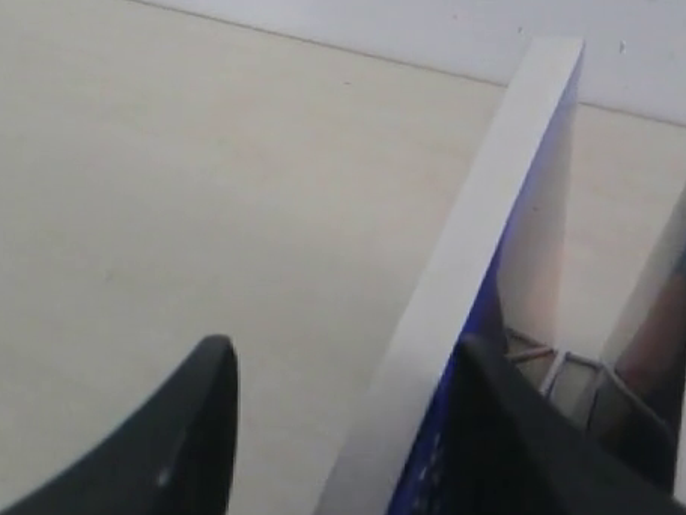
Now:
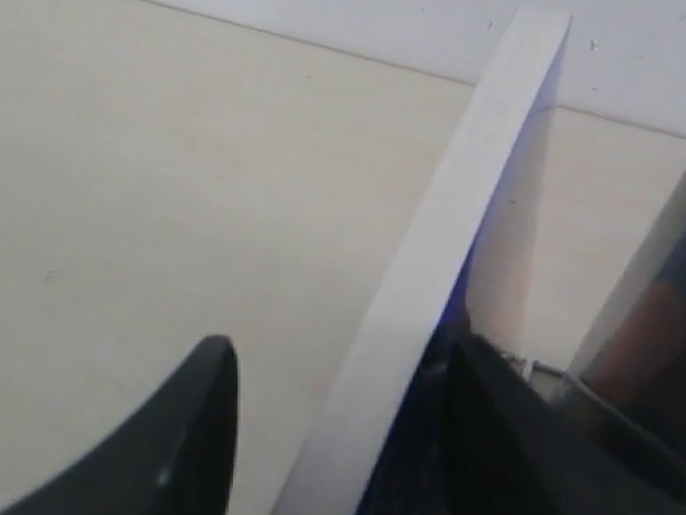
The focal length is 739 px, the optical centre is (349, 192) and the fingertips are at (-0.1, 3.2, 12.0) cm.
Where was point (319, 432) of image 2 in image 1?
[359, 428]
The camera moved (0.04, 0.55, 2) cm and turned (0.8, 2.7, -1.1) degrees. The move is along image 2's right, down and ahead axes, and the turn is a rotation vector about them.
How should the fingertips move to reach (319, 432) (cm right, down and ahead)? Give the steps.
Match in image 1: (359, 428)
Lens distortion: small
Without the rotation = (359, 428) rotated by (-0.8, -2.7, 1.1) degrees = (319, 439)
Shift in y = 439 - 432 = 7 px, too small to triangulate
Depth by eye: about 10.9 cm
Right of the camera = (x - centre x) * depth / focal length = (319 - 349) * 10.9 / 739 = -0.4 cm
Down from the camera = (y - centre y) * depth / focal length = (432 - 192) * 10.9 / 739 = 3.5 cm
From the fingertips = (right, down, depth) - fingertips = (-0.4, 3.5, 10.9) - (-0.1, 3.2, 12.0) = (-0.3, 0.3, -1.1) cm
Is that point where the fingertips would close? yes
